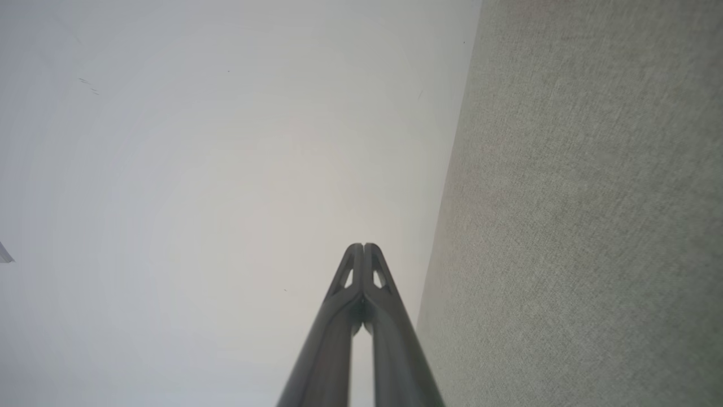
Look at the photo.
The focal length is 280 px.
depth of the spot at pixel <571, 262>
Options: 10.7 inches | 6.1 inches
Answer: 6.1 inches
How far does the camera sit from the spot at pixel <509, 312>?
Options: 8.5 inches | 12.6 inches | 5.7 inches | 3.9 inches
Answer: 8.5 inches
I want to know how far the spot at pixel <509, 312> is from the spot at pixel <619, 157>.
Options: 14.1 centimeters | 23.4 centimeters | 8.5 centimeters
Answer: 14.1 centimeters
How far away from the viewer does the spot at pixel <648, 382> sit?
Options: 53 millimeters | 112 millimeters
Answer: 112 millimeters
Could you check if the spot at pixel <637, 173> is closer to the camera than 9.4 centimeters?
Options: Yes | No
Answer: No
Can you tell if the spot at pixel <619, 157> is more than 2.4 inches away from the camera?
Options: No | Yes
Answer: Yes
